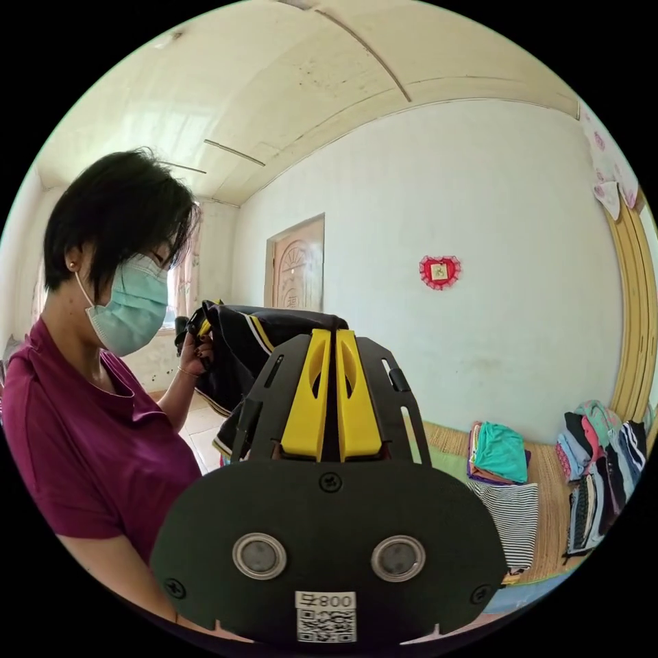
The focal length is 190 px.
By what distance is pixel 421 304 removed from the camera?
3.772 feet

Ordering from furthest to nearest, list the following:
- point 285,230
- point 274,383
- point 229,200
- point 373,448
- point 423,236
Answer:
point 229,200 → point 285,230 → point 423,236 → point 274,383 → point 373,448

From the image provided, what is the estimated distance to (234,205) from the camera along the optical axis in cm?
254.1

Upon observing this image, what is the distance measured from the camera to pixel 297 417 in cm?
6.7

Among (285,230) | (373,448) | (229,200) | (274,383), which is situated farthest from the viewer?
(229,200)

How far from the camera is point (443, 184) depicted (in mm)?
923

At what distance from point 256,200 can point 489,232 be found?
2841 mm

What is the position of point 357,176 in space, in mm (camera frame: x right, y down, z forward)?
(219, -1329, 1297)

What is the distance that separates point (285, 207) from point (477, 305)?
2.113 m

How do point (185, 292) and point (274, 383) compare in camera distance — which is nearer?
point (274, 383)

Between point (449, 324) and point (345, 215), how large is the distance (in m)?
1.168

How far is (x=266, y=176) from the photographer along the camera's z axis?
1.911 meters

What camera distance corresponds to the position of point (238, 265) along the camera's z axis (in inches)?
106.30

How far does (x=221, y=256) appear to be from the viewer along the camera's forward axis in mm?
2637

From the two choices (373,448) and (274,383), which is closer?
(373,448)

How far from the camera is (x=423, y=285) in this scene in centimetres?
112.8

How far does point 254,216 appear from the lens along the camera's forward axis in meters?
2.334

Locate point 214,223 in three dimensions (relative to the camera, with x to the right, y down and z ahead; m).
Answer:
(-1.841, -1.738, 2.414)

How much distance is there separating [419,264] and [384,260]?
0.250 meters

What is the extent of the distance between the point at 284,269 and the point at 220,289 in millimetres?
1417

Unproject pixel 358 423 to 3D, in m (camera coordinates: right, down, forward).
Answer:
(0.010, 0.033, 0.066)

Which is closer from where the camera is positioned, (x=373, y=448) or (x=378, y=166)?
(x=373, y=448)

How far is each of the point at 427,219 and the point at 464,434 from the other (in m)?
1.396
